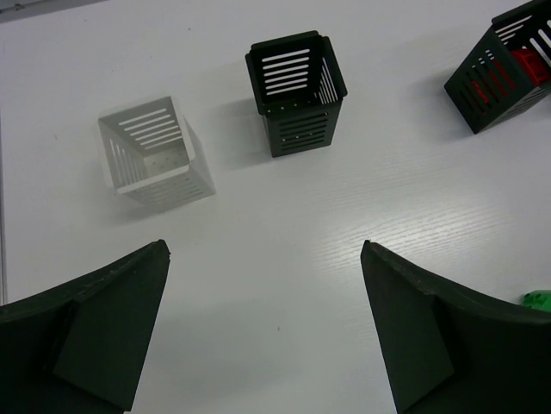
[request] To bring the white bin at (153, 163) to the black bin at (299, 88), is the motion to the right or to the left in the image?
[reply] right
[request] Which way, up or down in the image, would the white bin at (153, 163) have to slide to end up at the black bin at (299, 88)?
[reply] up
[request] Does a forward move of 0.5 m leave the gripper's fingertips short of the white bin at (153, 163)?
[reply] nope
